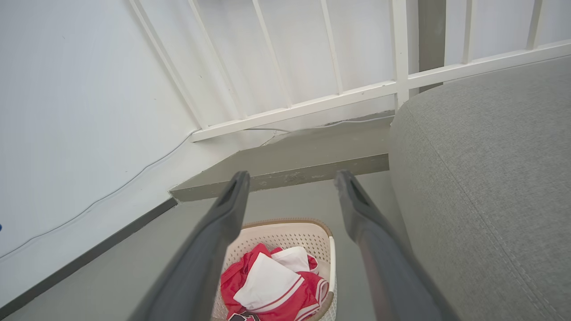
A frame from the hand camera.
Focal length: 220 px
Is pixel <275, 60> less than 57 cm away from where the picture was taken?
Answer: no
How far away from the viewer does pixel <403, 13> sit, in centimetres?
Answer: 62.9
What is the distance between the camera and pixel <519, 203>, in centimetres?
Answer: 20.2
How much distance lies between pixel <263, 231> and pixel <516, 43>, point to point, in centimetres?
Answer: 100.8
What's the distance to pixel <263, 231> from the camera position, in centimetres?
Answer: 55.8
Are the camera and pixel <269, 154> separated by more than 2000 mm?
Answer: no
